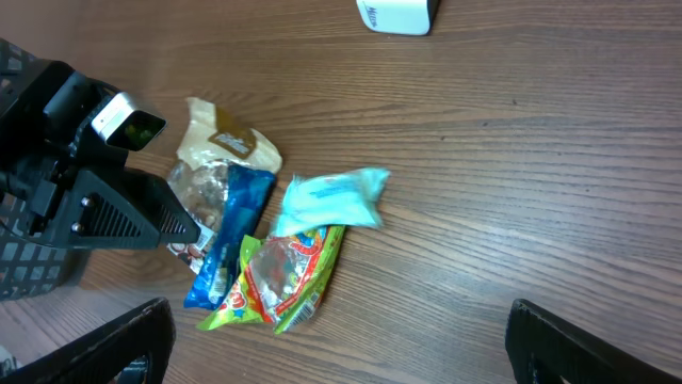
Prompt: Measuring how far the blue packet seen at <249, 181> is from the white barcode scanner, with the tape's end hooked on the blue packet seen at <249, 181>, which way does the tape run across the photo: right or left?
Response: Right

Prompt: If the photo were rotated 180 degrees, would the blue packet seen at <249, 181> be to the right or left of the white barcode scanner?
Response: Right

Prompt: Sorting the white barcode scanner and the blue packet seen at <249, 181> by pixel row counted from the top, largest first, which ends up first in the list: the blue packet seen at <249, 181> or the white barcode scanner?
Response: The blue packet

